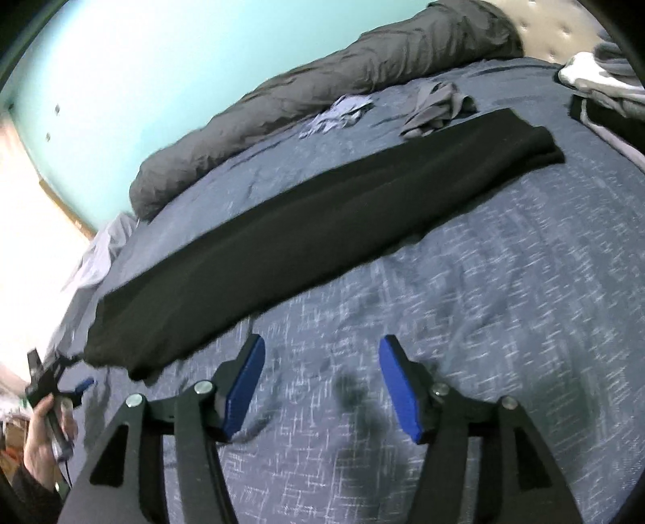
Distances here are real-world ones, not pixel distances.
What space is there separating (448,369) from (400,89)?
74.1 centimetres

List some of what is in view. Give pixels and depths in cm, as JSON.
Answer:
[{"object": "long black garment", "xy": [323, 218], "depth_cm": 24.5}, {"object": "blue-grey bedspread", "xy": [504, 323], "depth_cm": 12.4}, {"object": "rolled dark grey duvet", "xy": [343, 77], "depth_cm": 58.4}]

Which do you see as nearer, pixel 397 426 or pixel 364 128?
pixel 397 426

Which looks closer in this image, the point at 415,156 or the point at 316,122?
the point at 415,156

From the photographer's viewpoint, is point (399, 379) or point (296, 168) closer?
point (399, 379)

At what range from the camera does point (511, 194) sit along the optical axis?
0.174m

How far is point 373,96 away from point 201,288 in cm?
70.8

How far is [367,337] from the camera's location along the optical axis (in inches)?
6.70

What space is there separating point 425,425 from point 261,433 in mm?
145

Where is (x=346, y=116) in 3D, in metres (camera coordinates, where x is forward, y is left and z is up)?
(0.488, -0.058, 0.373)

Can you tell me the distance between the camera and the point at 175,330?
0.820 feet

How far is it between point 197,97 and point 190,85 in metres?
0.079

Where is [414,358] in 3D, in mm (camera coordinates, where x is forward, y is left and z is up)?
(146, -59, -52)

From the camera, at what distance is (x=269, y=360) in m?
0.196

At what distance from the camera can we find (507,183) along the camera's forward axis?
7.19 inches

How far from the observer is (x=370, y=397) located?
144 mm

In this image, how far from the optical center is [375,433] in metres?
0.127

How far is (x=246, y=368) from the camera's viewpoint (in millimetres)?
90
